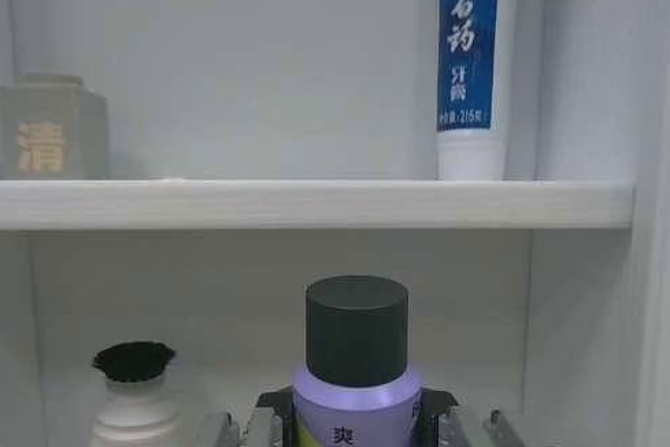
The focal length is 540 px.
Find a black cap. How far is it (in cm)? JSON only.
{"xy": [134, 361], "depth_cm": 25.2}
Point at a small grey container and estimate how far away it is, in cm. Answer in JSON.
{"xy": [55, 121], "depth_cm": 22.0}
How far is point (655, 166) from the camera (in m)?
0.188
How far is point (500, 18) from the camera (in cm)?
24.6
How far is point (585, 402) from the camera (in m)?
0.234
